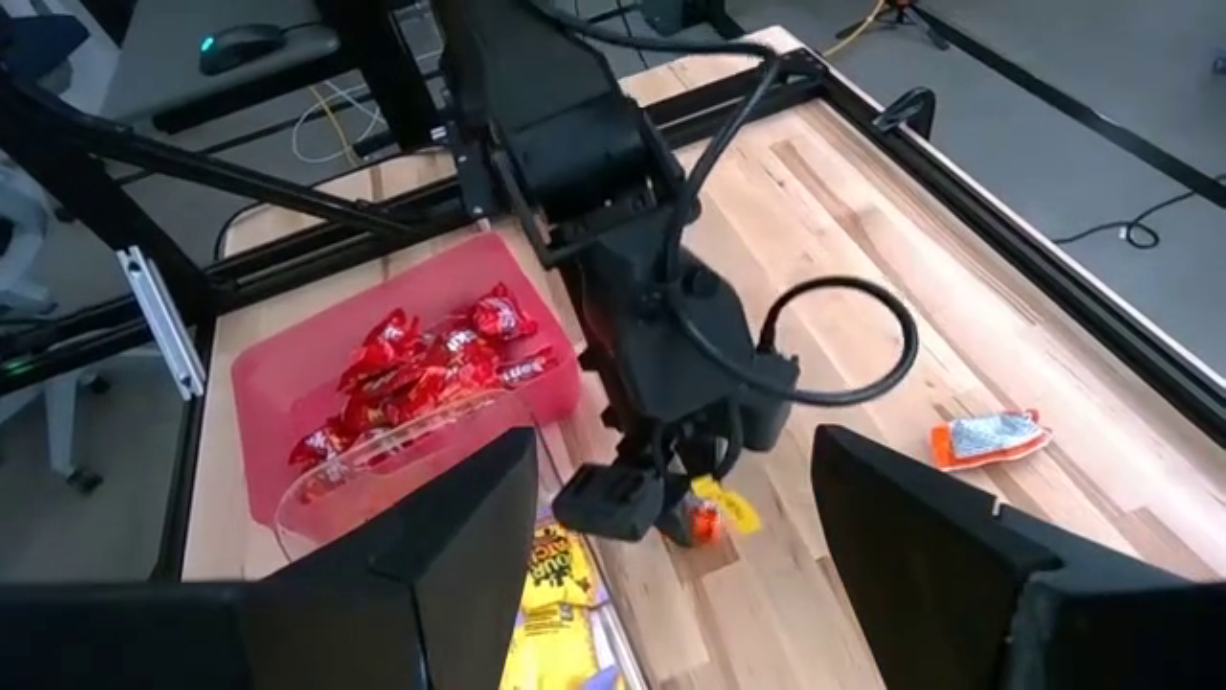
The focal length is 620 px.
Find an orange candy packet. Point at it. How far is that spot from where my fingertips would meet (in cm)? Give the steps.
Where the fingertips would meet: pixel (685, 450), depth ≈ 10.9 cm
Orange candy packet: pixel (977, 441), depth ≈ 41.3 cm
Forward = object depth − fingertip depth = 41.3 − 10.9 = 30.4 cm
Right of the fingertips ≈ 22.5 cm
Down from the fingertips ≈ 4.6 cm
Total distance = √(forward² + right² + down²) = √(30.4² + 22.5² + 4.6²) = 38.1 cm
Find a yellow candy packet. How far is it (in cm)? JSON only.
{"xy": [564, 583], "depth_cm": 41.2}
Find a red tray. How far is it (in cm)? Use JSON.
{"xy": [288, 370], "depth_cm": 54.3}
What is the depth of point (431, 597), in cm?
6.1
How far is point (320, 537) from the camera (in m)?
0.450
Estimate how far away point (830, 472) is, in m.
0.098
